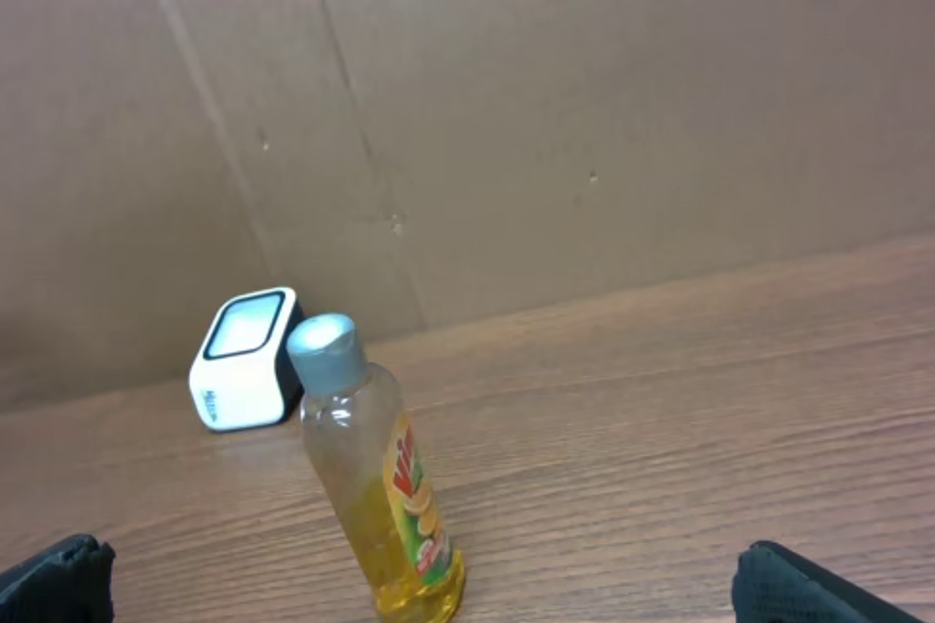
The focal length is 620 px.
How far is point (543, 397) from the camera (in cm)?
47.9
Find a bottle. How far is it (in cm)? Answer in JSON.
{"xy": [364, 457], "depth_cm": 27.6}
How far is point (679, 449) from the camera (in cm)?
38.2
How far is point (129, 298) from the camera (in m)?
0.704
